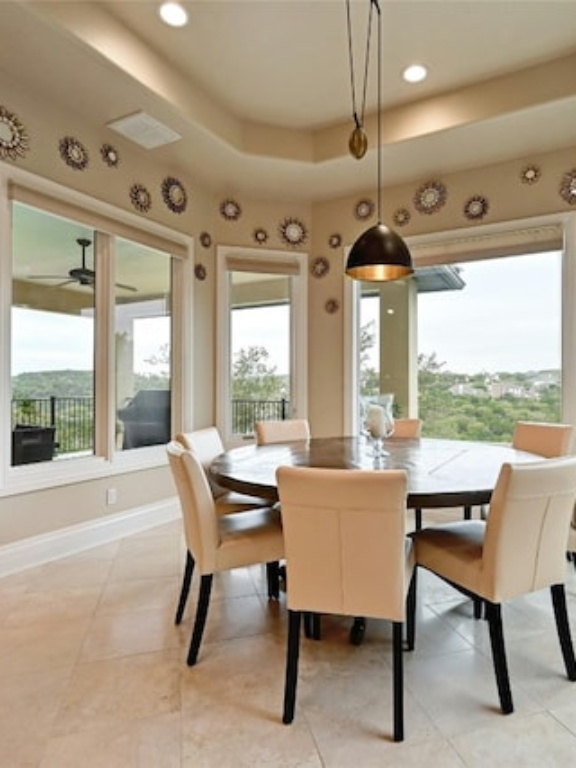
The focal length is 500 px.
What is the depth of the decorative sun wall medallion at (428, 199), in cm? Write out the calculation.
Opposite edges: (430, 180), (430, 214)
True size ≈ 29.4 cm
Size in pixels = 214 - 180 = 34 px
Distance from the camera = focal length · true size / size in pixels = 500 · 29.4 / 34 = 432.4 cm
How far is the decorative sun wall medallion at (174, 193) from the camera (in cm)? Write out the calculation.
Opposite edges: (168, 176), (181, 214)
True size ≈ 31.7 cm
Size in pixels = √((181 - 168)² + (214 - 176)²) = 40 px
Distance from the camera = focal length · true size / size in pixels = 500 · 31.7 / 40 = 396.2 cm
